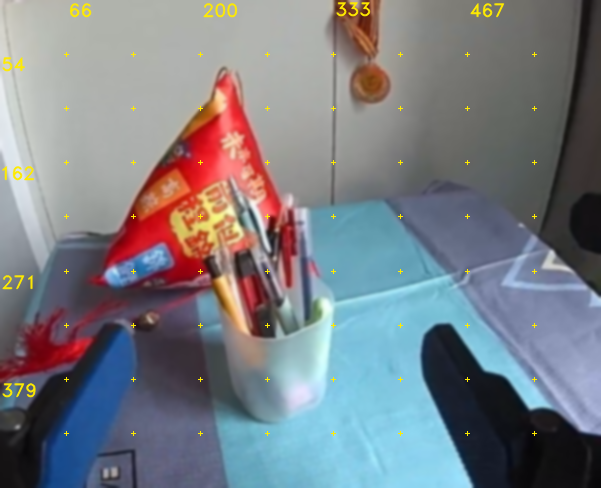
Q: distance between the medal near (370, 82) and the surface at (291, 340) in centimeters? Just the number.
54.1
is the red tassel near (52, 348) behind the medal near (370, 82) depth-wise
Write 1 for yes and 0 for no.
0
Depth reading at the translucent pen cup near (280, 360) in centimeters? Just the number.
26.3
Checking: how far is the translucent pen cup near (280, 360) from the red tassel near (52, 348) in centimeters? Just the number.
22.4
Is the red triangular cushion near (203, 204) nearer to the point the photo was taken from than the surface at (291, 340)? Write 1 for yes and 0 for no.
0
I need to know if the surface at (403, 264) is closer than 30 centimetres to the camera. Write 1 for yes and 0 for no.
0
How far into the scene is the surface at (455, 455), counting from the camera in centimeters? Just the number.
27.3
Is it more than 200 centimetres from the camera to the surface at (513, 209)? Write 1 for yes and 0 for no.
0
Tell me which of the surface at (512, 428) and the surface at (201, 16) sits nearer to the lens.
surface at (512, 428)
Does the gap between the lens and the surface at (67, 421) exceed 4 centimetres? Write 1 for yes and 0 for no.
1
